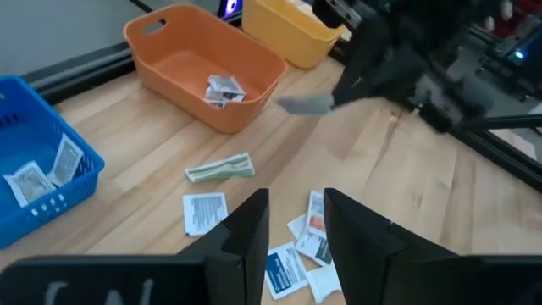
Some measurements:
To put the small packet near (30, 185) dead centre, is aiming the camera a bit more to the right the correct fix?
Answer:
no
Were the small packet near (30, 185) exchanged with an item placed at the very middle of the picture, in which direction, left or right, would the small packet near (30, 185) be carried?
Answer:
right
